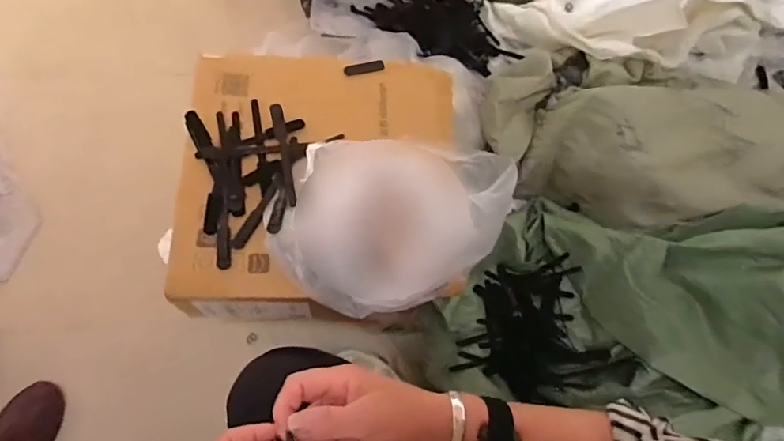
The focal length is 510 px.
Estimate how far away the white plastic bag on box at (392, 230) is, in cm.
63.5
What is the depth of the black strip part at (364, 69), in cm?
77.5
